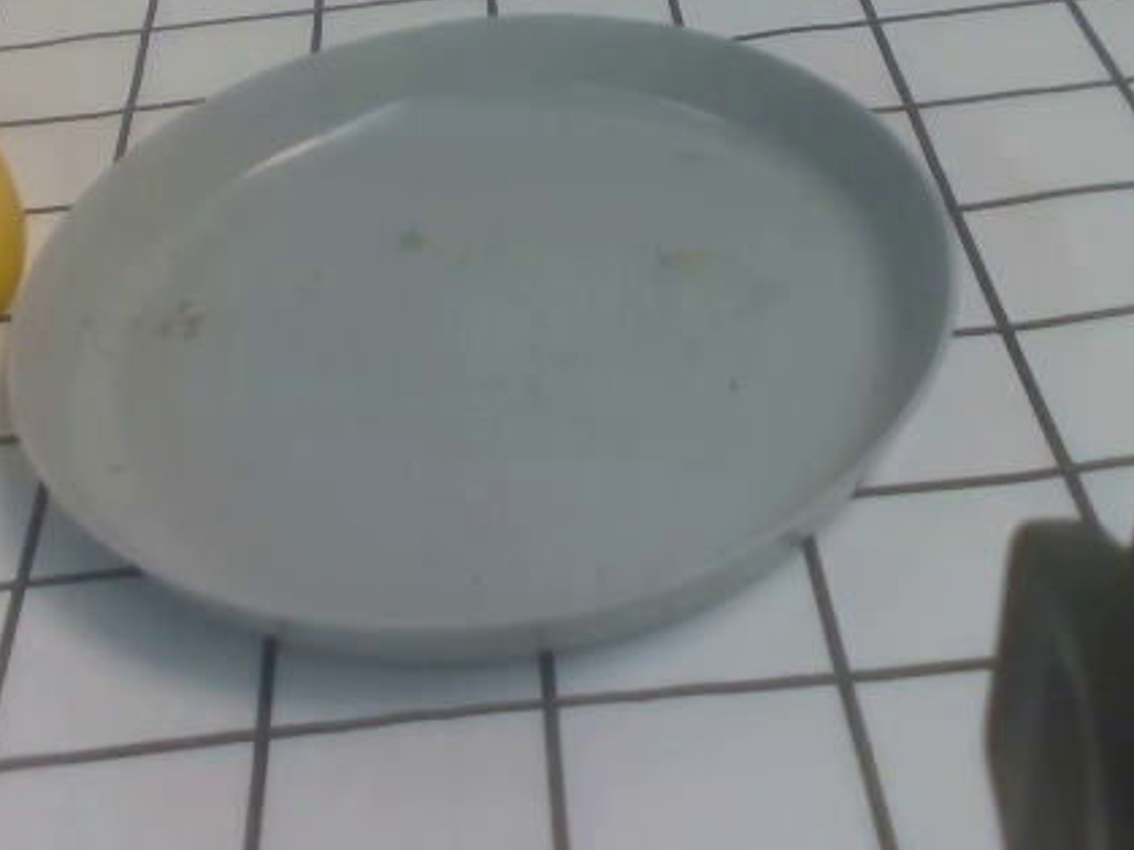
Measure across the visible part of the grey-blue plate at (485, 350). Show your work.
Physical span ≈ 18.4 cm
Edges: (9, 338), (948, 338)
Span in the image = 948 - 9 = 939 px
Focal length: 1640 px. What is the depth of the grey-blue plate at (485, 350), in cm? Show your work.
Distance from the camera = focal length * physical span / span in the image = 1640 * 18.4 / 939 = 32.1 cm
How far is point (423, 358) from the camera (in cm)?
33.9
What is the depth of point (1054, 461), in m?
0.30
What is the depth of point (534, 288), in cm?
35.0
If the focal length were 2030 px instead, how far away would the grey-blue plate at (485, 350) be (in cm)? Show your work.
Distance from the camera = focal length * physical span / span in the image = 2030 * 18.4 / 939 = 39.8 cm
